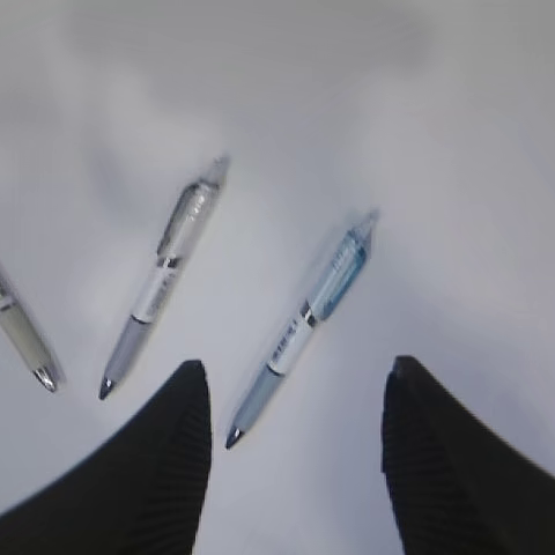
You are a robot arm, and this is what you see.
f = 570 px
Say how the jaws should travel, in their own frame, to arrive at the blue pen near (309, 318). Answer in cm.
Measured from the fingertips in the gripper frame, the blue pen near (309, 318) lies 1.1 centimeters to the right, 7.4 centimeters down and 14.7 centimeters forward.

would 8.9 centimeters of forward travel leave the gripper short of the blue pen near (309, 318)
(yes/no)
yes

